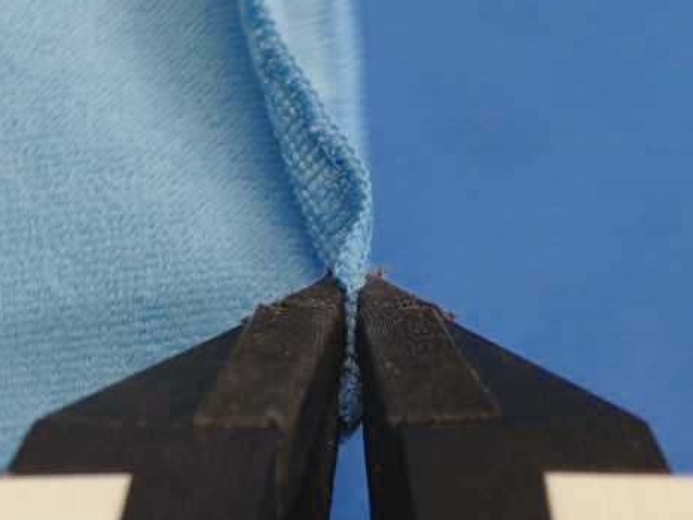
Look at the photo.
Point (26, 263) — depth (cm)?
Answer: ~17.7 cm.
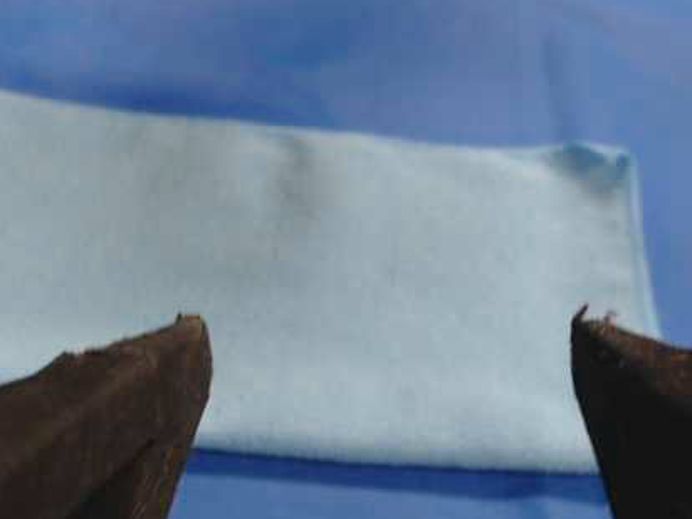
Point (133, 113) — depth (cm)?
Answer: ~44.5 cm.
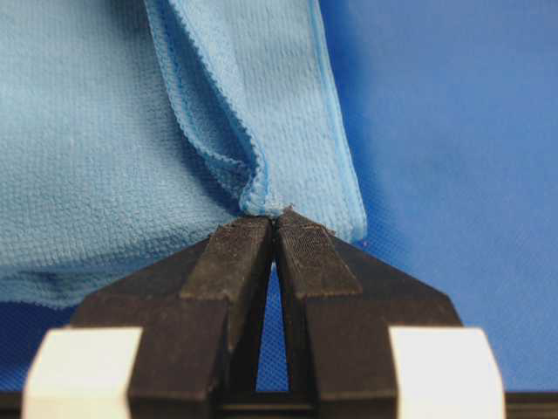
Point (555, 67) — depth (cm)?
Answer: ~21.0 cm.
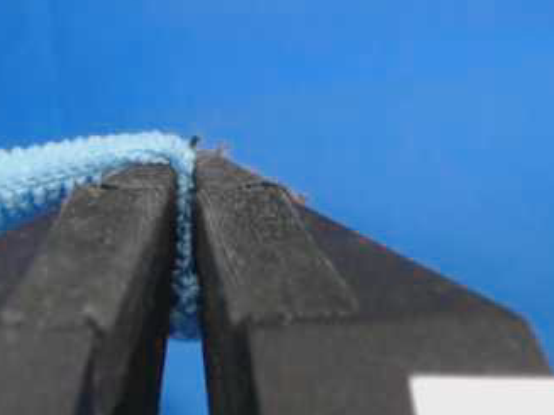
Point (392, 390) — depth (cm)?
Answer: ~8.8 cm.
